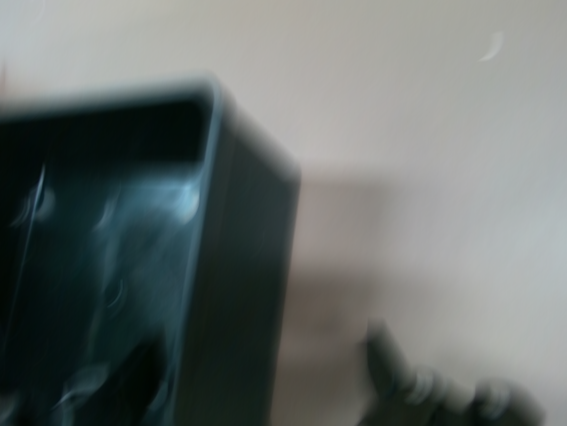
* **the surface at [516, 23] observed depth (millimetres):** 181
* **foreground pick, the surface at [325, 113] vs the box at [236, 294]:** box at [236, 294]
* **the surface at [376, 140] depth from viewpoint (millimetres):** 205
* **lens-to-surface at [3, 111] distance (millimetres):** 202
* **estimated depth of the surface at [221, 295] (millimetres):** 143
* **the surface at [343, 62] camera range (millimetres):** 222
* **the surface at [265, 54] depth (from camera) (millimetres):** 250
